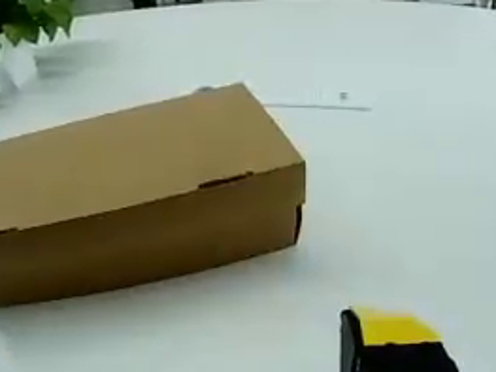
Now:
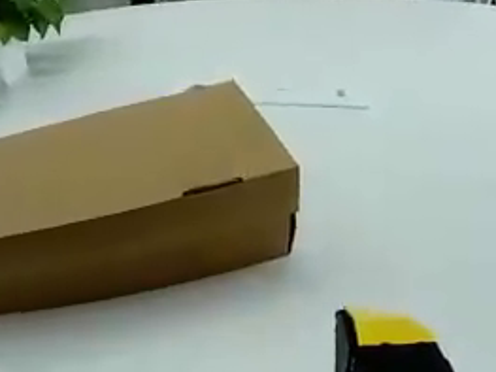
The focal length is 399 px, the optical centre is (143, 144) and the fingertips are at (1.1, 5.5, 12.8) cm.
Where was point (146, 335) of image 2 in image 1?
[160, 322]
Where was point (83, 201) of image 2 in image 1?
[102, 194]
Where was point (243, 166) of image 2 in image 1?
[253, 161]
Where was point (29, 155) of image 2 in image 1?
[48, 152]
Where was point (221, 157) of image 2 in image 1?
[232, 154]
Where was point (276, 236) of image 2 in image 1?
[283, 228]
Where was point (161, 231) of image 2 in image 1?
[175, 222]
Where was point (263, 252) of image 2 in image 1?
[271, 242]
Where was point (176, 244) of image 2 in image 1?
[189, 235]
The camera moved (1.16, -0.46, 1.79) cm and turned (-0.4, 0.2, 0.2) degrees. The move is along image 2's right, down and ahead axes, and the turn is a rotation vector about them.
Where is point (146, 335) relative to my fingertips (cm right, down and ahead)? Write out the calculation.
Match in image 1: (160, 322)
Lens distortion: too large to triangulate
Depth by eye ≈ 27.1 cm
Right of the camera ≈ 0.2 cm
Down from the camera ≈ 14.1 cm
Offset = (right, down, depth) - fingertips = (0.2, 14.1, 27.1) - (1.1, 5.5, 12.8) = (-0.9, 8.6, 14.3) cm
Between the fingers? no
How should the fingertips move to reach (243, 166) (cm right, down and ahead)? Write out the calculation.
Match in image 1: (253, 161)
Lens distortion: small
Corrected for the turn = (253, 161) rotated by (0.4, -0.2, -0.2) degrees = (252, 158)
Disparity in x = 252 - 243 = 9 px, too small to triangulate
Depth by eye ≈ 26.7 cm
Right of the camera ≈ 6.9 cm
Down from the camera ≈ 1.5 cm
Offset = (right, down, depth) - fingertips = (6.9, 1.5, 26.7) - (1.1, 5.5, 12.8) = (5.8, -4.0, 13.9) cm
Between the fingers? no
